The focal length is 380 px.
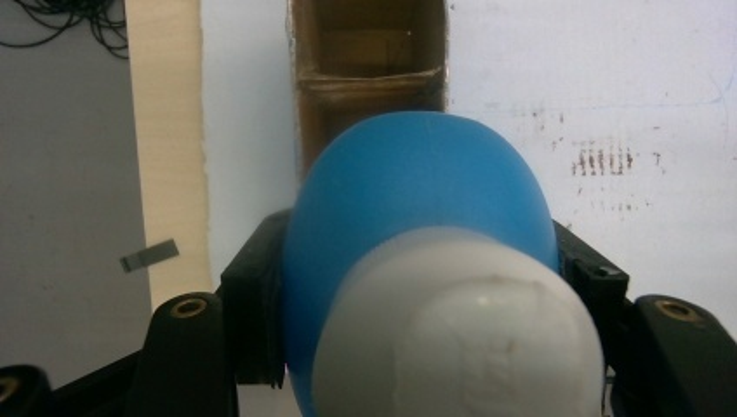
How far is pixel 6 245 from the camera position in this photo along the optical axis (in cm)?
110.6

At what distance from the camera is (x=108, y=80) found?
106.1 cm

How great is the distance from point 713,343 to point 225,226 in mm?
436

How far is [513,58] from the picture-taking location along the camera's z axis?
1.380 ft

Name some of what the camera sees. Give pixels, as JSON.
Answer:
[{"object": "white cap", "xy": [418, 261]}]

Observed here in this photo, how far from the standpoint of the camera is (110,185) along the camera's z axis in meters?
1.09

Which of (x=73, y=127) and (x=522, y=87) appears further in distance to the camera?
(x=73, y=127)

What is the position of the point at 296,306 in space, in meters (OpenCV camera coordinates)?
(-0.016, 0.021, 0.082)

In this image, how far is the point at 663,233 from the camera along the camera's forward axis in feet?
1.46

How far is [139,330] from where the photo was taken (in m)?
1.13

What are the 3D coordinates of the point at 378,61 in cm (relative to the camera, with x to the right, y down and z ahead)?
(1.0, -16.2, 41.4)

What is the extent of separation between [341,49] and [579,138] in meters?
0.29

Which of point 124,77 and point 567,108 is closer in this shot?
point 567,108

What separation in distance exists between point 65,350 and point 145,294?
12.25 inches

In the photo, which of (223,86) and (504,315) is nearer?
(504,315)

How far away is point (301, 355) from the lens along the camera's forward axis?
0.264 feet

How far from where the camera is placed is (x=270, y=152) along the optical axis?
0.43 metres

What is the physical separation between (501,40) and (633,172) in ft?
0.71
